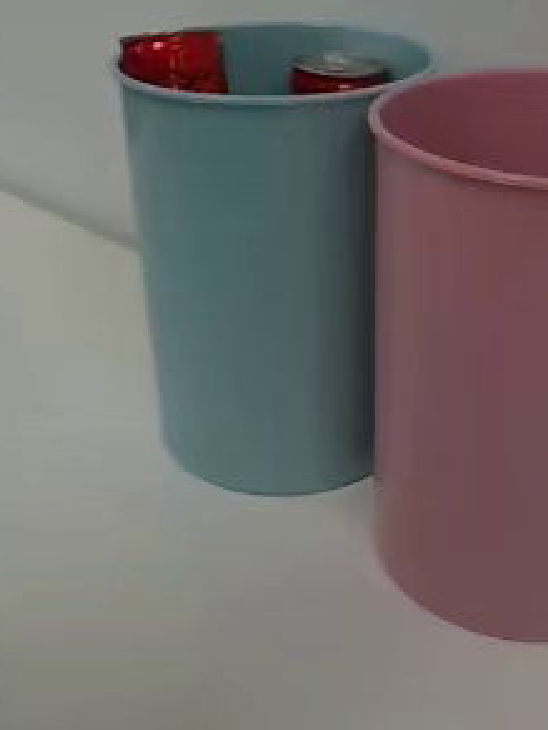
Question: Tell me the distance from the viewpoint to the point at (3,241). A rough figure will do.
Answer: Around 87 centimeters.

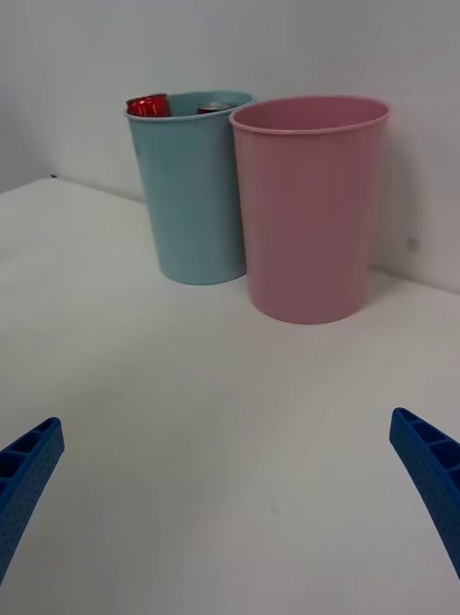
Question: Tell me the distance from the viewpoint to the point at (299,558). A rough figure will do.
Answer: Around 31 centimeters.

